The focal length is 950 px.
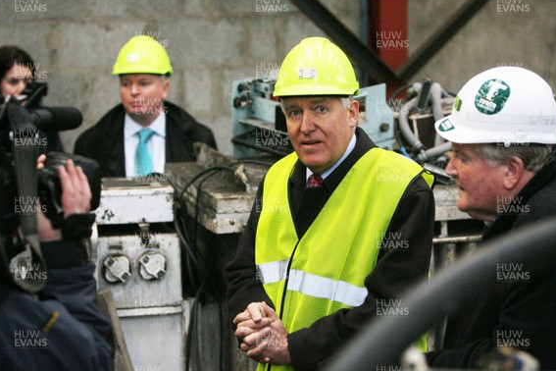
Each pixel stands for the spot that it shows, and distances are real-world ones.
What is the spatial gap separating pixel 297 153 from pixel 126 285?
3.96 ft

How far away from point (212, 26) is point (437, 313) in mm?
6759

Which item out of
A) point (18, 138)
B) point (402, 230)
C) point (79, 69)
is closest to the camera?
point (18, 138)

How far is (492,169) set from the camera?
3.07 meters

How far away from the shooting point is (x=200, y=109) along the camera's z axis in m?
7.98

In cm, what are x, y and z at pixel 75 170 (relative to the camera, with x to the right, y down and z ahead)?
(-60, -5, 284)

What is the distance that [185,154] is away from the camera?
5887 millimetres

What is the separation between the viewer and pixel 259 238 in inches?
142

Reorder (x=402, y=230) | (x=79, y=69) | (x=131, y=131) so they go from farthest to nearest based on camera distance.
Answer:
(x=79, y=69)
(x=131, y=131)
(x=402, y=230)

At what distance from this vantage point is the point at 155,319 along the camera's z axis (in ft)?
14.4

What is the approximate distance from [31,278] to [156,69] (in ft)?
10.9

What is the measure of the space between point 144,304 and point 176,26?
3.95 m

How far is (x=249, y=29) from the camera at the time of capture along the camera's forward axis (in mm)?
8059

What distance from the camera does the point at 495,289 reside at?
2.76 metres

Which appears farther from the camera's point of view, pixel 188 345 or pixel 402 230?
pixel 188 345

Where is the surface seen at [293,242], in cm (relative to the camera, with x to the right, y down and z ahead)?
(6, 21, 348)

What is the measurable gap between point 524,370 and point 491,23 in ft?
25.4

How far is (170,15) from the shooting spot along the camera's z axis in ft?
25.7

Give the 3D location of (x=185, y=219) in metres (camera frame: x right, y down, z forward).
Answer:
(-0.46, 0.17, 4.81)

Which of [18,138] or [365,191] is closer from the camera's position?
[18,138]

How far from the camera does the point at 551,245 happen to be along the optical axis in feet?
4.81

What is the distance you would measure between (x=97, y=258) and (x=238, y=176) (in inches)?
29.7

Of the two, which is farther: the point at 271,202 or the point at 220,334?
the point at 220,334
